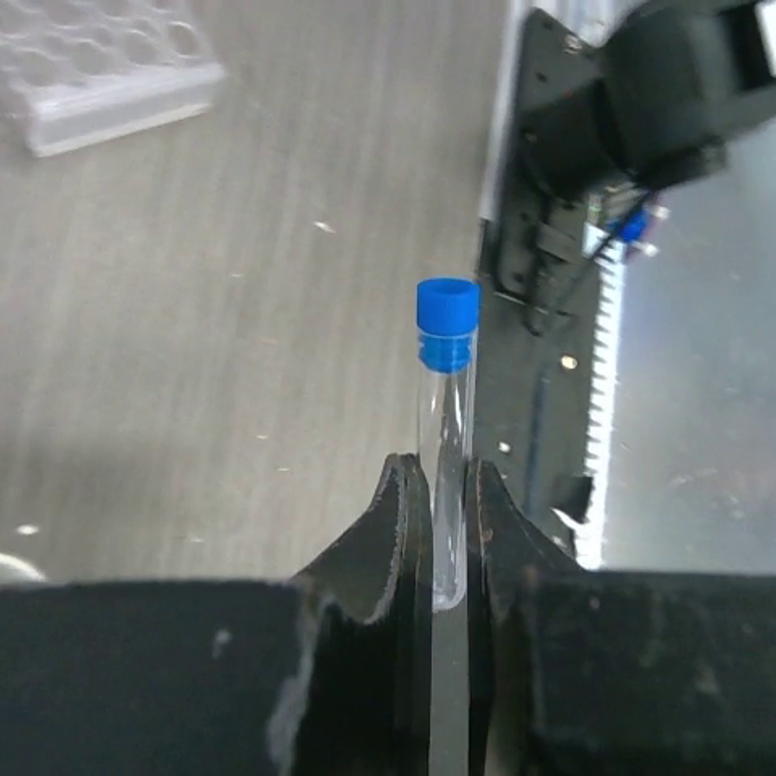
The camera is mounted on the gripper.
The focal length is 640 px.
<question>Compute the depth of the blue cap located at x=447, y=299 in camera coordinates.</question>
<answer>Its depth is about 12.2 centimeters.</answer>
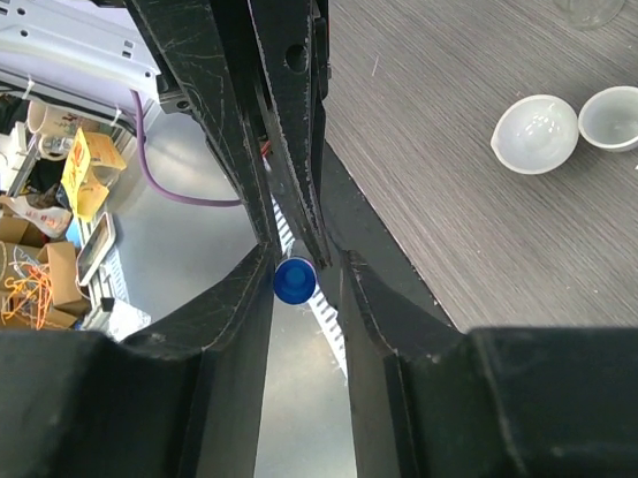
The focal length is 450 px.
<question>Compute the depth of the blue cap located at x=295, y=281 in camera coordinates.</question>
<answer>Its depth is about 13.2 centimeters.</answer>
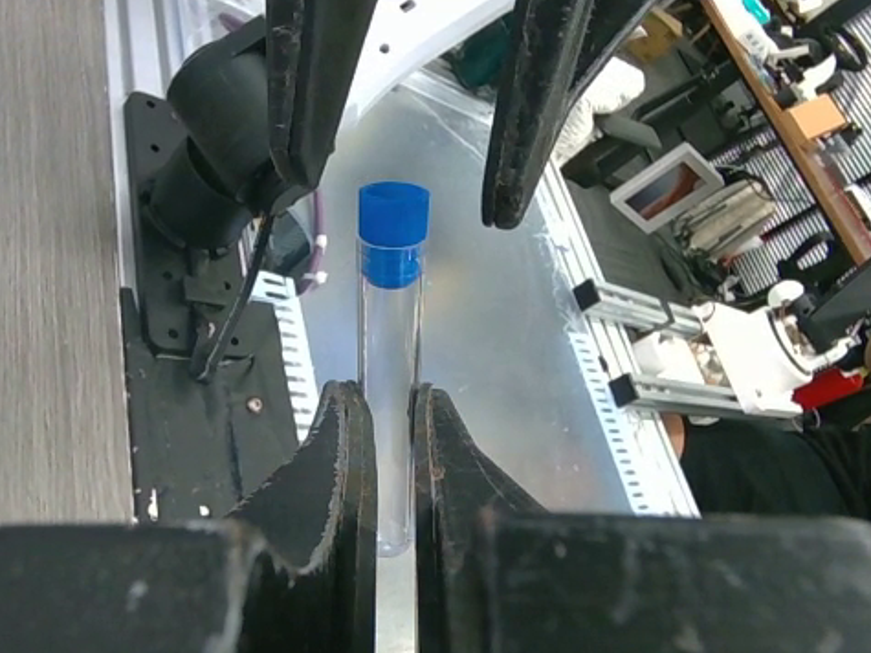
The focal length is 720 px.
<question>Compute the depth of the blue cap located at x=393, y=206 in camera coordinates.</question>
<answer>Its depth is about 12.3 centimeters.</answer>
